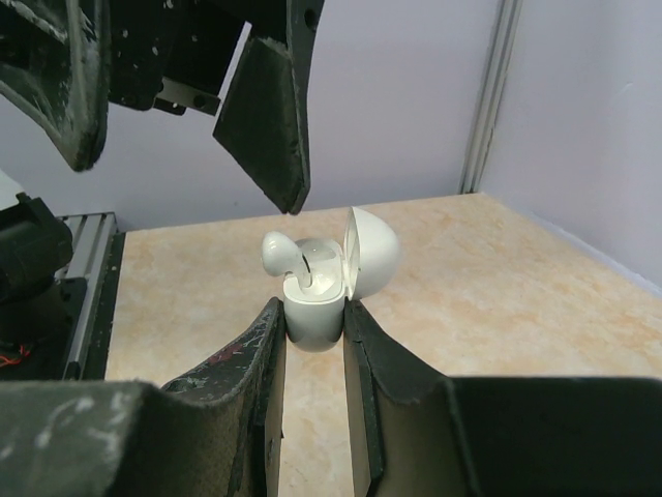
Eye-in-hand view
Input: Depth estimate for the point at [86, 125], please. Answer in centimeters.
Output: Approx. 9.2 cm
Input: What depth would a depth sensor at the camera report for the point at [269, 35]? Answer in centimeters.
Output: Approx. 15.8 cm
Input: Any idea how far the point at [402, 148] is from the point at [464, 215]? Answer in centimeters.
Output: Approx. 18.9 cm
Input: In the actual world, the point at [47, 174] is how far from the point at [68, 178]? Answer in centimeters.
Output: Approx. 3.0 cm
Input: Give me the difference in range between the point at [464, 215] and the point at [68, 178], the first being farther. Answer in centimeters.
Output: Approx. 11.1 cm
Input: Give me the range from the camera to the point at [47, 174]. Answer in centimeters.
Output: Approx. 64.2 cm
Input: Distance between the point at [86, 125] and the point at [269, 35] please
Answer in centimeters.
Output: Approx. 9.2 cm
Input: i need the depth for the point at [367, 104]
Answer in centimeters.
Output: Approx. 75.7 cm
